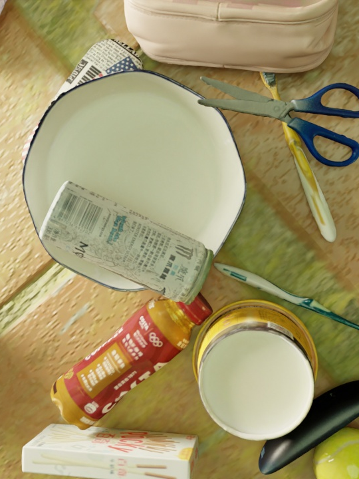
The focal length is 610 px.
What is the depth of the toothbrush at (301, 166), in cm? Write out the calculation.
Edges: (264, 72), (332, 241)
Real size across the view ≈ 17.5 cm
Size in pixels = √((332 - 264)² + (241 - 72)²) = 182 px
Depth = focal length × real size / size in pixels = 610 × 17.5 / 182 = 58.7 cm
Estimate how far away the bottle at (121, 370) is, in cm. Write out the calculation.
Edges: (60, 415), (201, 295)
Real size across the view ≈ 18.0 cm
Size in pixels = √((201 - 60)² + (415 - 295)²) = 185 px
Depth = focal length × real size / size in pixels = 610 × 18.0 / 185 = 59.4 cm
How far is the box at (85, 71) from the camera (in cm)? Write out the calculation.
Edges: (22, 154), (142, 61)
Real size across the view ≈ 15.4 cm
Size in pixels = √((142 - 22)² + (154 - 61)²) = 152 px
Depth = focal length × real size / size in pixels = 610 × 15.4 / 152 = 61.8 cm
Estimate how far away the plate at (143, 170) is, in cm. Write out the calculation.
Edges: (21, 180), (244, 180)
Real size across the view ≈ 21.3 cm
Size in pixels = 244 - 21 = 223 px
Depth = focal length × real size / size in pixels = 610 × 21.3 / 223 = 58.3 cm
